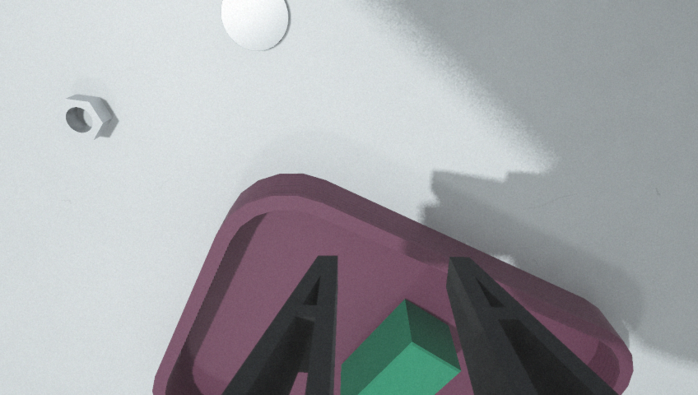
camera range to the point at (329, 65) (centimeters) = 18.1
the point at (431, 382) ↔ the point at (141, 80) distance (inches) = 7.1
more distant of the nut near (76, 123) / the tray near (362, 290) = tray
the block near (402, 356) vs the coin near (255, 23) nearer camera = coin
